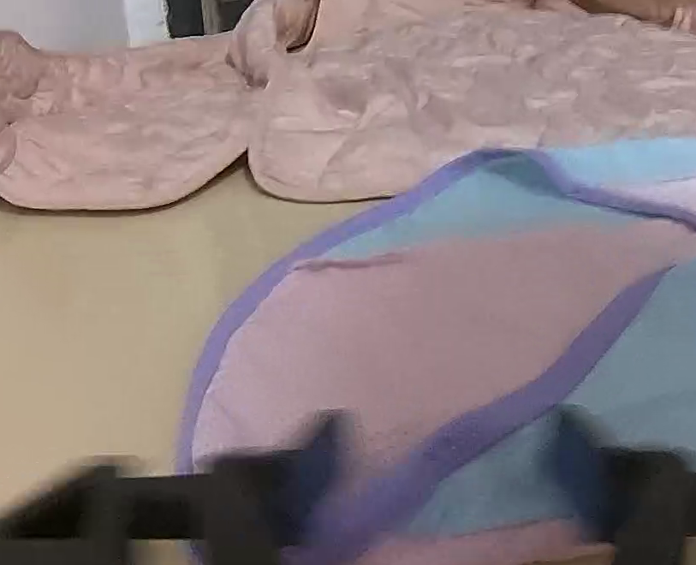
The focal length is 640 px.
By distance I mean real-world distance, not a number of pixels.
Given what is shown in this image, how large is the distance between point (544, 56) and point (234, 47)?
0.893ft

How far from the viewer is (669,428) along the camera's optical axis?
0.167 m

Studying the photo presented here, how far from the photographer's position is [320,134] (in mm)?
361

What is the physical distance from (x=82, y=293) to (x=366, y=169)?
0.155m

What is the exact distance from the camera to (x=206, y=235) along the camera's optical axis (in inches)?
11.98

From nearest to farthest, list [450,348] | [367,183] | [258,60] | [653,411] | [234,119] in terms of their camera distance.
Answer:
[653,411], [450,348], [367,183], [234,119], [258,60]

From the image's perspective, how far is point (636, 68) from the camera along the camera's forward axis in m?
0.489

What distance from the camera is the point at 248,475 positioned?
93 millimetres

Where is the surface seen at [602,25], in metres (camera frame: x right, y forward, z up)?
(0.285, 0.654, 0.298)

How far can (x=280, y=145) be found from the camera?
0.352 metres

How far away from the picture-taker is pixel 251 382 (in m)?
0.208

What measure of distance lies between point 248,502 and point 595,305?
174 mm

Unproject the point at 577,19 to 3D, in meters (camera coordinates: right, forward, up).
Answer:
(0.270, 0.695, 0.321)

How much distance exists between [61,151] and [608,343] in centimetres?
36.0

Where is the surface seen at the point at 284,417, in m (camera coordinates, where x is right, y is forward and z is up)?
(-0.020, 0.194, -0.041)

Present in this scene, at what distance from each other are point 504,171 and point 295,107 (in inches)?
5.80

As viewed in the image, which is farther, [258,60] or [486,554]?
[258,60]

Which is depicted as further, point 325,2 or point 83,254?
point 325,2

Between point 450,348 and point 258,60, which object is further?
point 258,60

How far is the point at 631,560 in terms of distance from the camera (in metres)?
0.066

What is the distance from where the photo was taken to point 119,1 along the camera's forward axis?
0.790 m

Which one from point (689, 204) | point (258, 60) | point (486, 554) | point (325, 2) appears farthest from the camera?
point (325, 2)

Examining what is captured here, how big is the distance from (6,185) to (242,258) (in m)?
0.193
